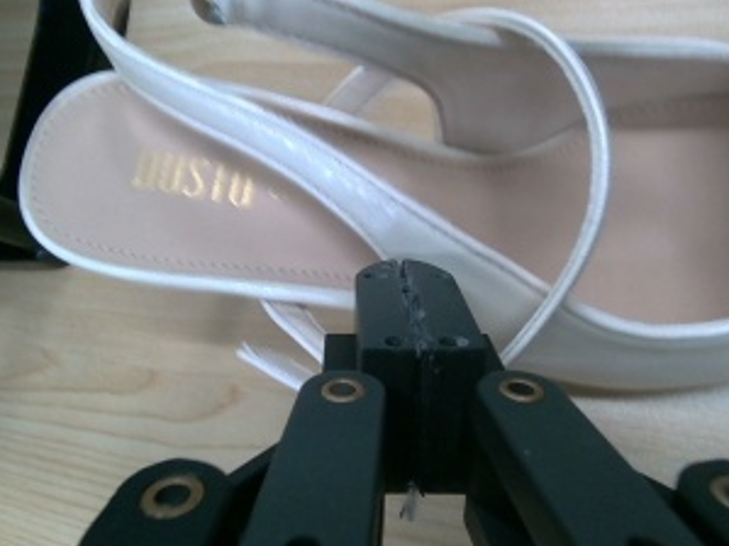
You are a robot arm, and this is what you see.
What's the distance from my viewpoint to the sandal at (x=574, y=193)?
15 cm, roughly.
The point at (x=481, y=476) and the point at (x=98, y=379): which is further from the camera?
The more distant is the point at (x=98, y=379).
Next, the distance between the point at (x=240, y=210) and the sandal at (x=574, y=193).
About 9 cm, straight-line.
